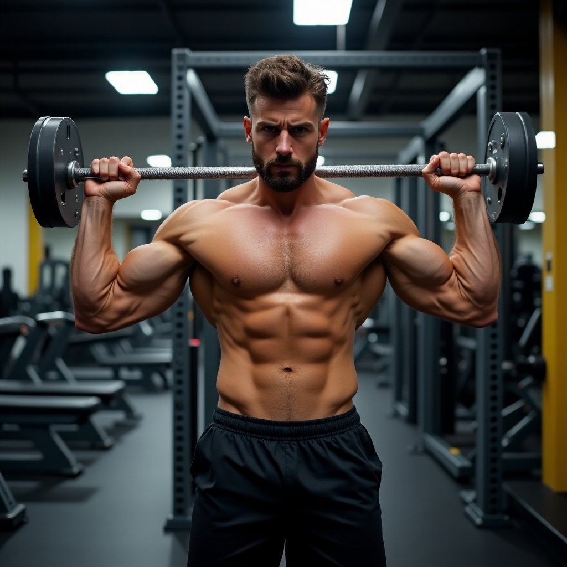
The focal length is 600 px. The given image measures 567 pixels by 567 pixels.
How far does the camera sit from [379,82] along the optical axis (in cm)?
708

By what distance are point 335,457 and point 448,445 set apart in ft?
8.19

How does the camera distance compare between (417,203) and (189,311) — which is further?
(417,203)

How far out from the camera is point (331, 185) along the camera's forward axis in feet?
4.81

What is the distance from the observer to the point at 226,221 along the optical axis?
1.33 m

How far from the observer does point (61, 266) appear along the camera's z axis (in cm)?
1025

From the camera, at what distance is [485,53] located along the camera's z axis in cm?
243

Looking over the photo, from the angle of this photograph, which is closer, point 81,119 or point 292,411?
point 292,411

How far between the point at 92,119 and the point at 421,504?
7.25 metres

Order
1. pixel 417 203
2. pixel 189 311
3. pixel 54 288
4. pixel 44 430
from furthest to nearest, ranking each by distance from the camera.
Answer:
pixel 54 288
pixel 417 203
pixel 44 430
pixel 189 311

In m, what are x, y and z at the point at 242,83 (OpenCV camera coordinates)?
(-0.51, -2.45, 7.34)

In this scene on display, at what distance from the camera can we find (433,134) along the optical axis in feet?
10.9

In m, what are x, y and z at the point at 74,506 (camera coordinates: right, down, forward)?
(-0.98, 1.04, 2.80)

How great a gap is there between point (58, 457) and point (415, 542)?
1962 mm

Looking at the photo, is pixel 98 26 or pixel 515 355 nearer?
pixel 515 355

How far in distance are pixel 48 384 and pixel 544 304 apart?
120 inches

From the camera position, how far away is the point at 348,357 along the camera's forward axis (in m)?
1.34

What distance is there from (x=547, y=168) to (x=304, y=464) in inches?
88.7

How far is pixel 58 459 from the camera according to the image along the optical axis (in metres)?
3.25

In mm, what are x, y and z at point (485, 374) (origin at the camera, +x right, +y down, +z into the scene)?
(833, 373, 2469)

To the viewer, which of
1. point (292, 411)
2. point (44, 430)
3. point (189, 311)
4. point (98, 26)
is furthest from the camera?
point (98, 26)

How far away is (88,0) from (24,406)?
3.60m

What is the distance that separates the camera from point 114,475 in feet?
10.7
